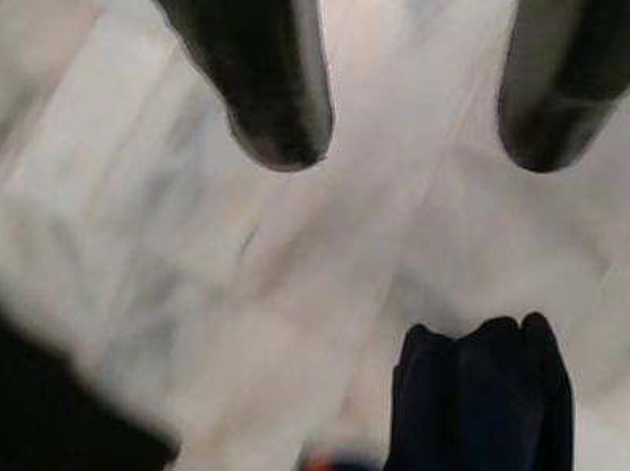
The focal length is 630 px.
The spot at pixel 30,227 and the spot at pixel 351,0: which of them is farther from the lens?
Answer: The spot at pixel 30,227.
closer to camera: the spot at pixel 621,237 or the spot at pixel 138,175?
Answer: The spot at pixel 621,237.
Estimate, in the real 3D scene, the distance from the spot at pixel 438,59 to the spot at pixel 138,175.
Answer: Approximately 43.8 cm.
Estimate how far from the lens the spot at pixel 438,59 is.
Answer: Approximately 73.7 cm.
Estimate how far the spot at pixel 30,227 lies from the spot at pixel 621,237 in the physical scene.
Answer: Approximately 81.5 cm.
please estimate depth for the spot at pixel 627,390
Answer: Approximately 74.7 cm.
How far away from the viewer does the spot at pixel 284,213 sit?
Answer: Approximately 83.9 cm.
